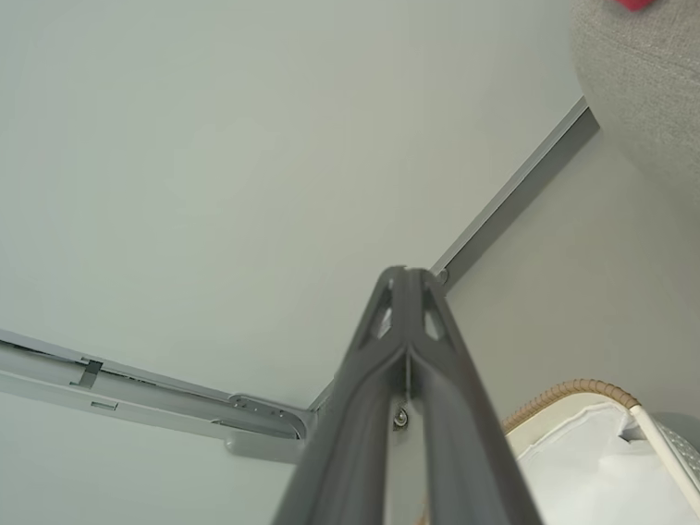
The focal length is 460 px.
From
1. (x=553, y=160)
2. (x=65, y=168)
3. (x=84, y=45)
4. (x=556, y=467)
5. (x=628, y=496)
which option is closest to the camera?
(x=628, y=496)

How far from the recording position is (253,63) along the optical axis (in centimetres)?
56.4

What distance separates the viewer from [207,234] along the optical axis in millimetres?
706

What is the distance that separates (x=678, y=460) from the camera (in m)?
0.30

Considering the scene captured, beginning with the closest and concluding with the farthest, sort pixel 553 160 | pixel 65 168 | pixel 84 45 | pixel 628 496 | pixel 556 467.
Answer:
pixel 628 496 → pixel 556 467 → pixel 84 45 → pixel 65 168 → pixel 553 160

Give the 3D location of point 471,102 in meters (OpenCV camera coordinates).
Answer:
(0.170, -0.225, 0.612)

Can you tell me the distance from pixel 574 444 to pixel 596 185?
38.3 centimetres

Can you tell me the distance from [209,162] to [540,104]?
1.560 feet

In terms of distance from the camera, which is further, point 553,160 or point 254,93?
point 553,160

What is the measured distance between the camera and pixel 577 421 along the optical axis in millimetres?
411

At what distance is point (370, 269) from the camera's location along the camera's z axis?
2.542 ft

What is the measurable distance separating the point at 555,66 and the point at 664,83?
42.2cm

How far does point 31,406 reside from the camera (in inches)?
26.94

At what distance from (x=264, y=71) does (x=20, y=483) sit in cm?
61.2

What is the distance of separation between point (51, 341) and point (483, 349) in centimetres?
71.4

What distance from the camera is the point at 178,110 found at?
592 mm

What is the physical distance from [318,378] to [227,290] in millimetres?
280

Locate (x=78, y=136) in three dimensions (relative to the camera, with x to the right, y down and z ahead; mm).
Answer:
(-346, -162, 597)

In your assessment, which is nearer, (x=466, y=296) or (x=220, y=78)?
(x=220, y=78)

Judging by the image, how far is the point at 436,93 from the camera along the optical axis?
1.973 feet

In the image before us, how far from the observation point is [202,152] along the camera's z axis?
62.8 cm

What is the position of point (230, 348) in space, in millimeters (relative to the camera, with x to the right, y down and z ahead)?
(-214, 157, 851)

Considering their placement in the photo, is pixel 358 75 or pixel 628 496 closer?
pixel 628 496
